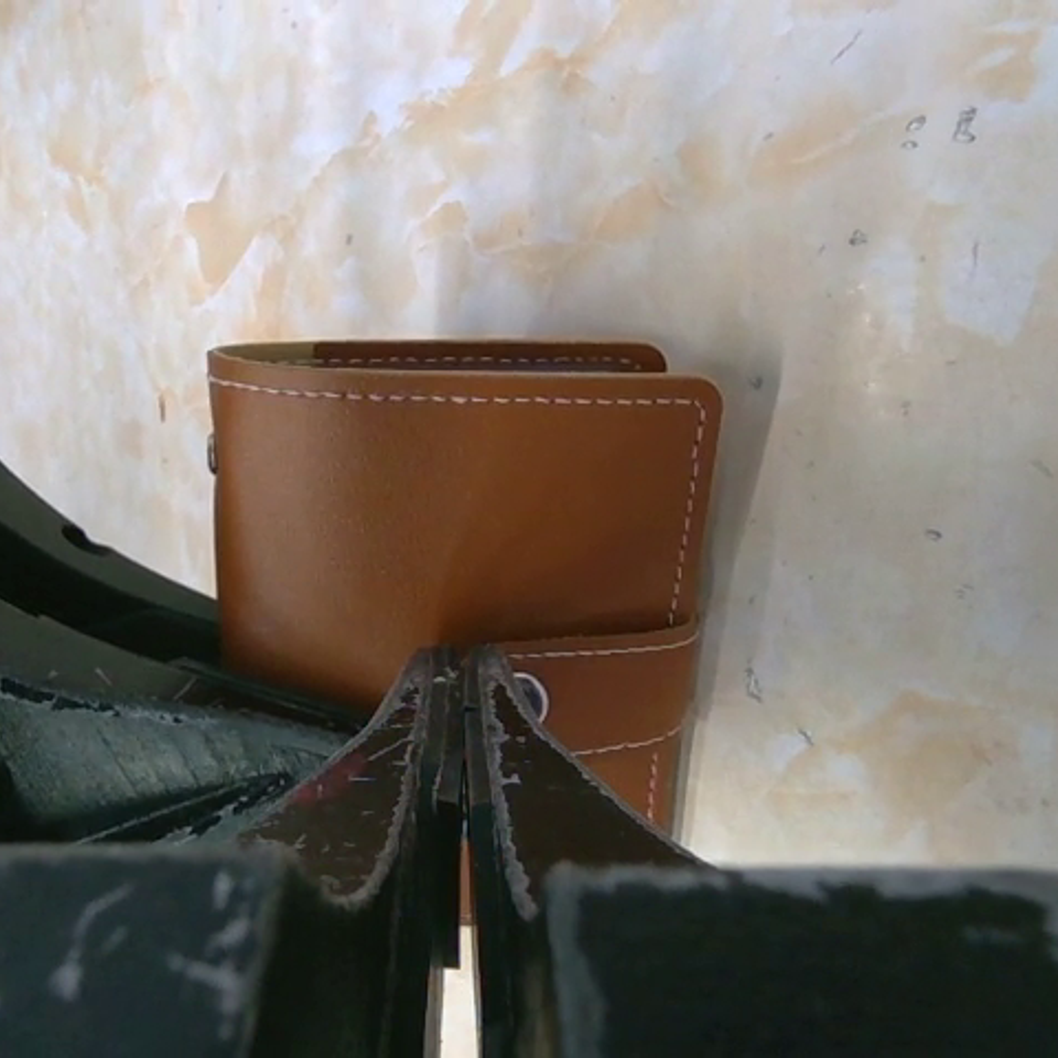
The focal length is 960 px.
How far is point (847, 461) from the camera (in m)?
0.14
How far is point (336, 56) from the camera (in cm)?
22.3
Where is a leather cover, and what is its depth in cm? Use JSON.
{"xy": [463, 479], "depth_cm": 14.2}
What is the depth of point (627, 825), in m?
0.08
